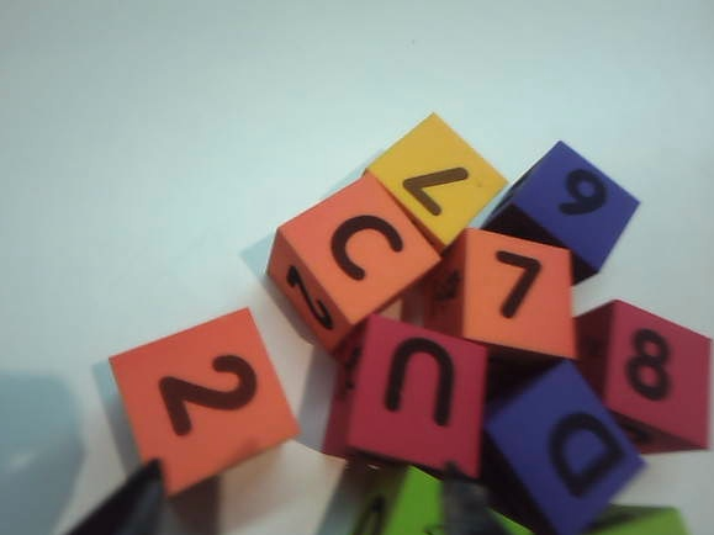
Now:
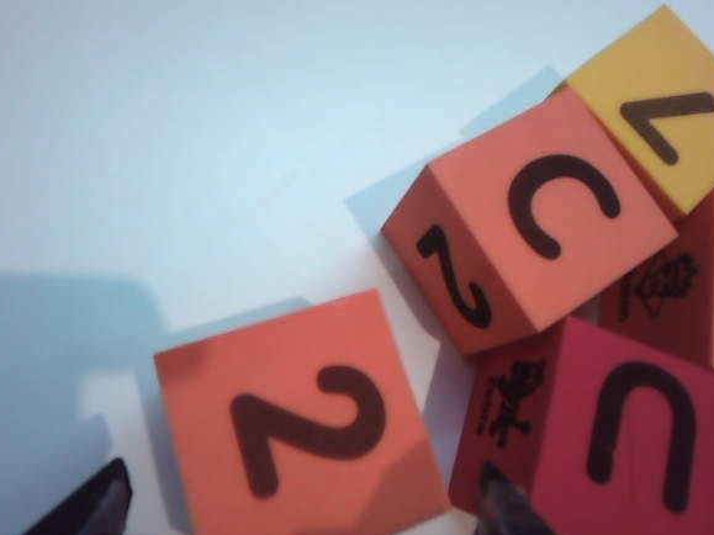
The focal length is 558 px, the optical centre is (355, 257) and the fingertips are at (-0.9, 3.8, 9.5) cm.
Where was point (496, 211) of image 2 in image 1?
[323, 253]
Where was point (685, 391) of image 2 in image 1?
[445, 353]
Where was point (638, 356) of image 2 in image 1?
[415, 335]
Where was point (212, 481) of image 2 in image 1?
[150, 427]
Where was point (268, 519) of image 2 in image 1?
[185, 448]
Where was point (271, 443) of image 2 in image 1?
[186, 403]
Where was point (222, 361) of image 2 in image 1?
[152, 358]
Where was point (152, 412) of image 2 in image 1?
[107, 398]
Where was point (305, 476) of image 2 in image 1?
[207, 421]
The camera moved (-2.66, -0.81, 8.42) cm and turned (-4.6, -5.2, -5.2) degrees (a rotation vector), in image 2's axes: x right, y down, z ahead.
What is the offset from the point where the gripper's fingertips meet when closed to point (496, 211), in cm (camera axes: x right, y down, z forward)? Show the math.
Match in image 1: (323, 253)
Lens distortion: small
Without the rotation = (323, 253) rotated by (4.6, 5.2, 5.2) degrees = (376, 208)
Disparity in x = 376 - 496 = -120 px
Pixels from centre = 376 - 355 = 21 px
Depth = (focal length * move right - pixels from centre * move ahead) / disparity = (558 * (-2.66) - 21 * 8.42) / (-120) = (-1484.28 - 176.82) / (-120) = -1661.1 / (-120) = 13.8 cm
Right of the camera = (x - centre x) * depth / focal length = (496 - 355) * 13.8 / 558 = 3.5 cm
Down from the camera = (y - centre y) * depth / focal length = (211 - 257) * 13.8 / 558 = -1.1 cm
Offset = (right, down, depth) - fingertips = (3.5, -1.1, 13.8) - (-0.9, 3.8, 9.5) = (4.4, -4.9, 4.3) cm
Is that point where the fingertips would close? no
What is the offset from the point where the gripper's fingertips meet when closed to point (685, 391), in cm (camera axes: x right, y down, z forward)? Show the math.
Match in image 1: (445, 353)
Lens distortion: small
Without the rotation = (445, 353) rotated by (4.6, 5.2, 5.2) degrees = (489, 319)
Disparity in x = 489 - 685 = -196 px
Pixels from centre = 489 - 355 = 134 px
Depth = (focal length * move right - pixels from centre * move ahead) / disparity = (558 * (-2.66) - 134 * 8.42) / (-196) = (-1484.28 - 1128.28) / (-196) = -2612.56 / (-196) = 13.3 cm
Right of the camera = (x - centre x) * depth / focal length = (685 - 355) * 13.3 / 558 = 7.9 cm
Down from the camera = (y - centre y) * depth / focal length = (391 - 257) * 13.3 / 558 = 3.2 cm
Offset = (right, down, depth) - fingertips = (7.9, 3.2, 13.3) - (-0.9, 3.8, 9.5) = (8.8, -0.6, 3.8) cm
Is that point where the fingertips would close? no
